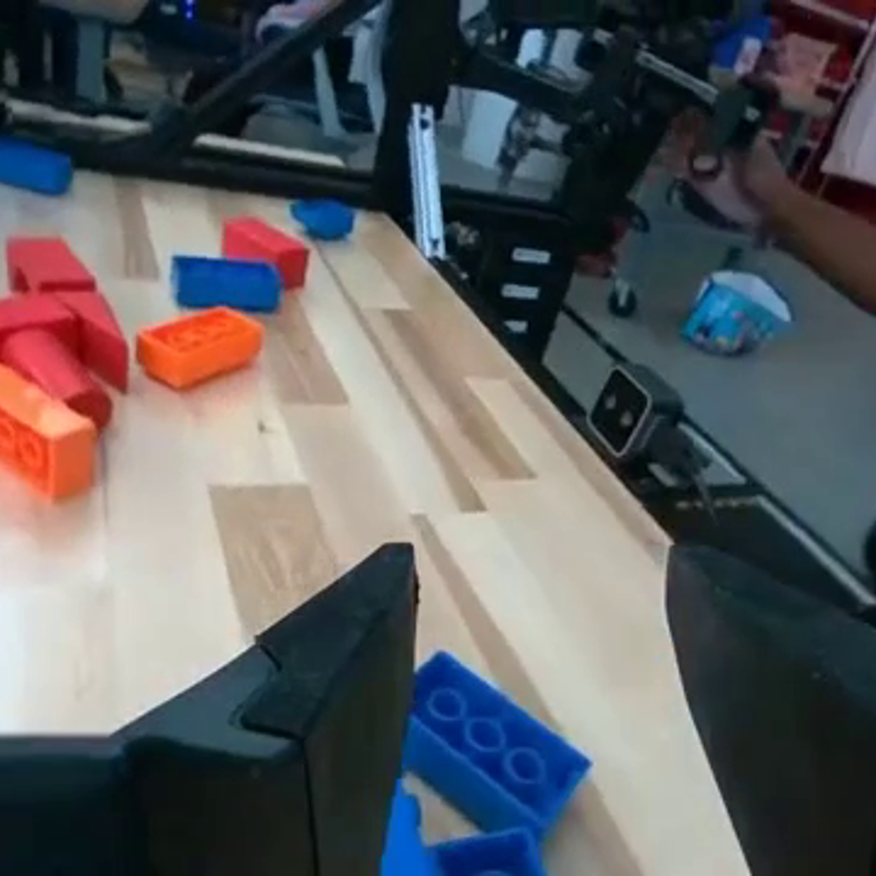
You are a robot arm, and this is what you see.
Once the picture is given a quarter turn to the right, is the blue block at column 495, row 762 positioned lower or higher than the orange block at column 13, row 424?
Answer: lower
In the camera image, the orange block at column 13, row 424 is present on which side of the blue block at column 495, row 762: right or left?
Answer: left
